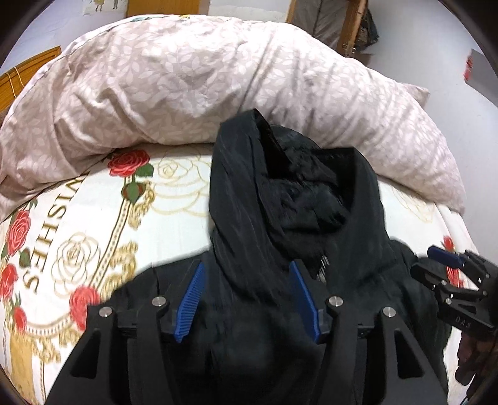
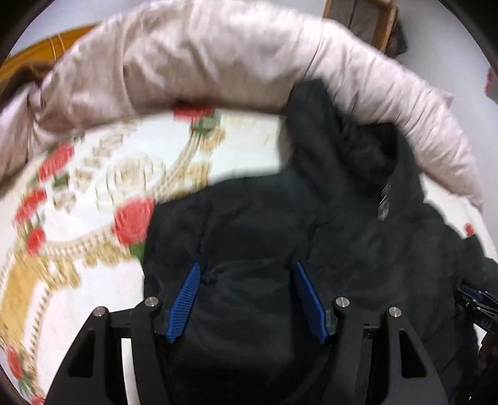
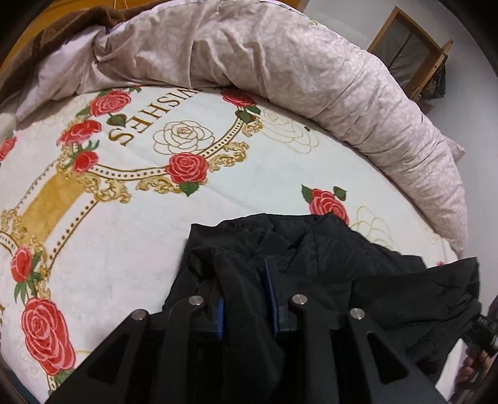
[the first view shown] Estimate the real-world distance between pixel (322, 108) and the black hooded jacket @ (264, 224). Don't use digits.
Twenty-nine centimetres.
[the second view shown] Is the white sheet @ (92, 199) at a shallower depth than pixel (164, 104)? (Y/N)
Y.
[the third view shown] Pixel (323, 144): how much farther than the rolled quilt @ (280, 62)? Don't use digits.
Ten centimetres.
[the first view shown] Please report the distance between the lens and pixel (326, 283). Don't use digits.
Twenty centimetres.
